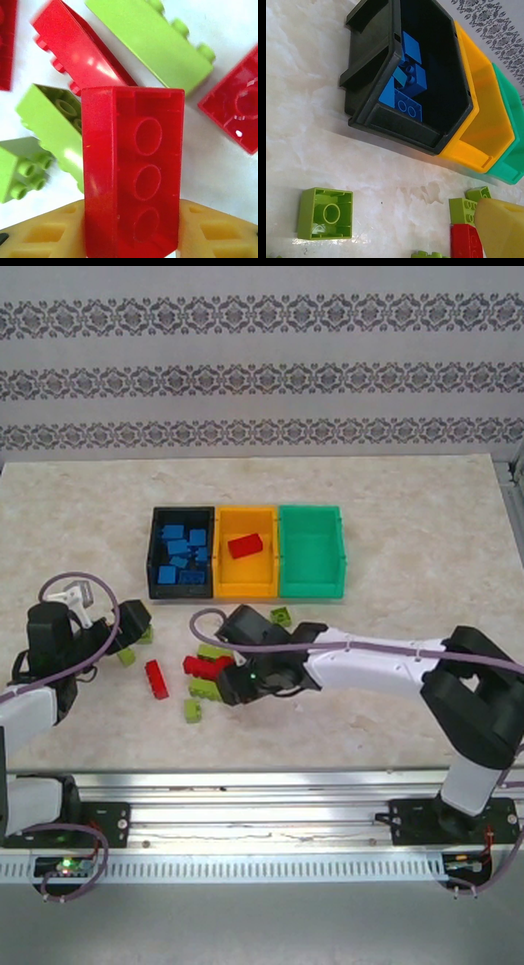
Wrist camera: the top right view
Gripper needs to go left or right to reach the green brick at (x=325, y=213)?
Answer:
Pretty sure it's left.
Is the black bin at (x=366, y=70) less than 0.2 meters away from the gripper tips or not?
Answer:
yes
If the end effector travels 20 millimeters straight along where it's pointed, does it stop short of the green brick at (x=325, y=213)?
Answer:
yes
